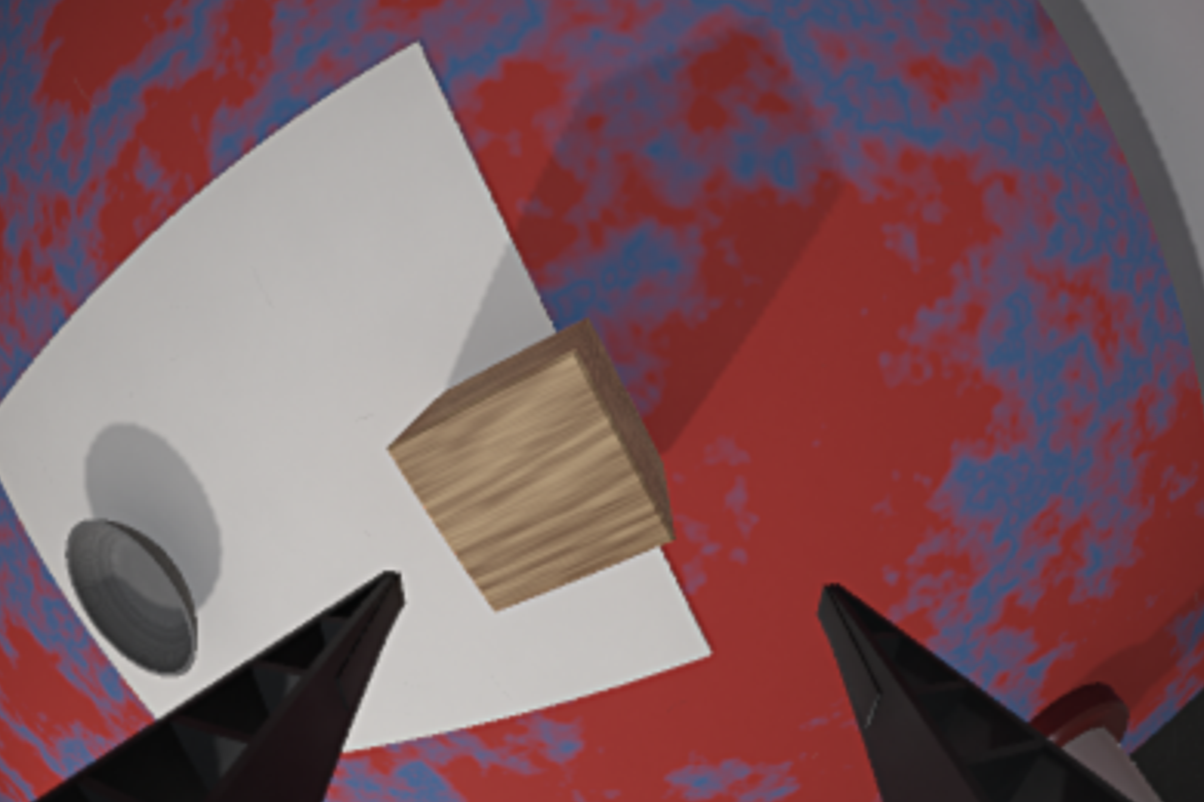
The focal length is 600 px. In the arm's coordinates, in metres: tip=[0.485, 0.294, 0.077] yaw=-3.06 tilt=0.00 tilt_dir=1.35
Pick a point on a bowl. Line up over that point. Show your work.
Bowl: at (134, 596)
Where the gripper would land: (613, 526)
Gap right in the image: about -0.242 m
Gap up in the image: about -0.091 m
Image right, in the arm's axes = (cos(yaw), sin(yaw)) = (cos(-3.06), sin(-3.06)) = (-0.997, -0.082)
Image up, in the arm's axes = (-sin(yaw), cos(yaw)) = (0.082, -0.997)
Move = gap right * image right + gap up * image up = -0.242 * (-0.997, -0.082) + (-0.091) * (0.082, -0.997) = (0.234, 0.111) m
New position = tip + move = (0.485, 0.294) + (0.234, 0.111) = (0.719, 0.405) m
Length of the move = sqrt(0.234^2 + 0.111^2) = 0.259 m
Lined up already (within 0.02 m)? 0.259 >= 0.02, so no
